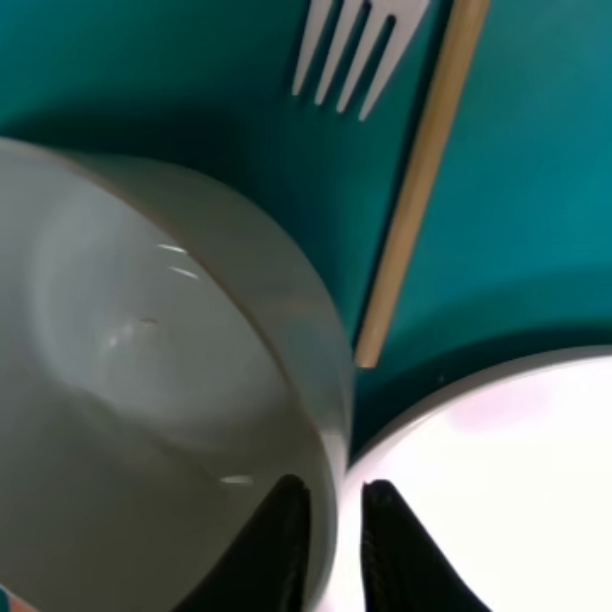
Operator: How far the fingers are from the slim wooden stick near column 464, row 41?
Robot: It measures 0.100 m.
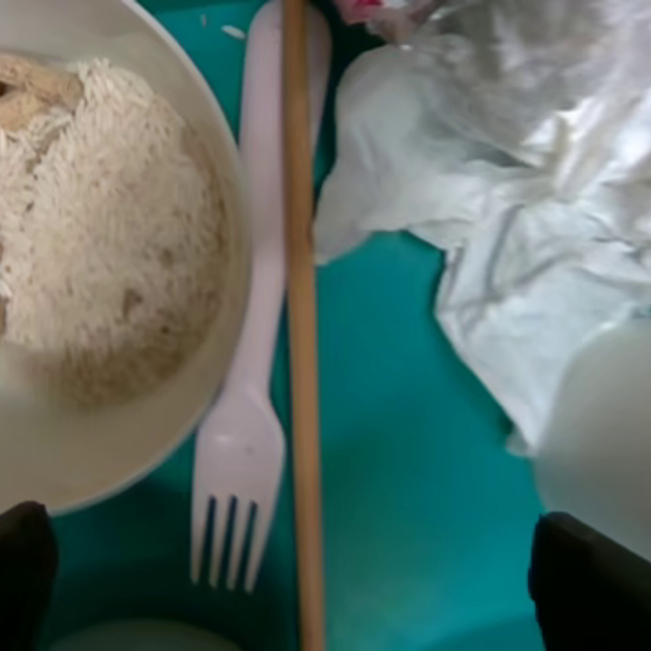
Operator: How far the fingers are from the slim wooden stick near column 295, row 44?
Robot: It measures 0.116 m.
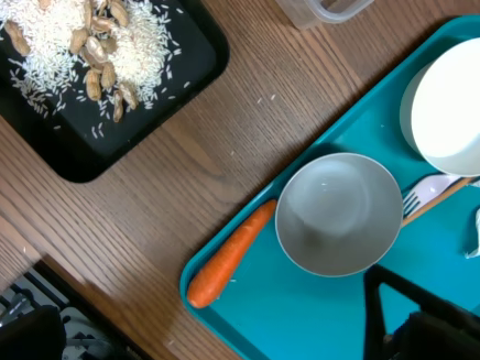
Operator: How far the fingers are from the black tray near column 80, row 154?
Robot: It measures 0.298 m.
